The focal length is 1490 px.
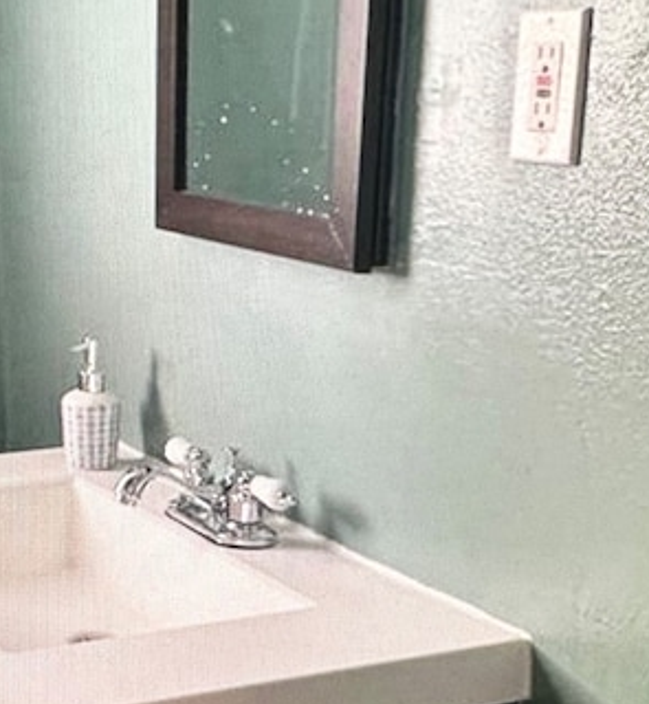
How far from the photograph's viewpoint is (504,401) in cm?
126

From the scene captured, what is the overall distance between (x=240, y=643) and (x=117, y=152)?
0.77 m

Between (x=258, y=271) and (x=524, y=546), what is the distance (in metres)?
0.45

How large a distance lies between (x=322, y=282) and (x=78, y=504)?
0.46m

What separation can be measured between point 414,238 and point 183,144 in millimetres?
387

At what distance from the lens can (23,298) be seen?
6.78 ft

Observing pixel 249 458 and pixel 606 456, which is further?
pixel 249 458

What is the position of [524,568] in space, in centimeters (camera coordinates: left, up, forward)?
(-16, -18, 126)

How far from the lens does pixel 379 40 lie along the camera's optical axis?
1327mm

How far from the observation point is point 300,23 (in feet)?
4.68

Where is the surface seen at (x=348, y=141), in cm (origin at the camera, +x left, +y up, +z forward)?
(-2, 19, 136)

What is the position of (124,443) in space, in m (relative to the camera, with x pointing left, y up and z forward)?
(0.25, -0.11, 1.86)

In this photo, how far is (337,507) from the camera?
58.4 inches

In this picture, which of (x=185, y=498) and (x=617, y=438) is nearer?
(x=617, y=438)

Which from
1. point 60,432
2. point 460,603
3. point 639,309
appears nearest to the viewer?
point 639,309

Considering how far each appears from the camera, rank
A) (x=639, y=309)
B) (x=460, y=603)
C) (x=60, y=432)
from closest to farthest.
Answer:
(x=639, y=309)
(x=460, y=603)
(x=60, y=432)

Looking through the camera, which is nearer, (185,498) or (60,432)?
(185,498)

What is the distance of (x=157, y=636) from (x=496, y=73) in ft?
1.77

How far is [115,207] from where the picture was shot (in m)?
1.82

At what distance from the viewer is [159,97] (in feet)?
5.38

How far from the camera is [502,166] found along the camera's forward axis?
124cm

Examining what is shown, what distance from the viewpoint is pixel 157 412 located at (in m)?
1.78

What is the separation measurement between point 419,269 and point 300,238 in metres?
0.15
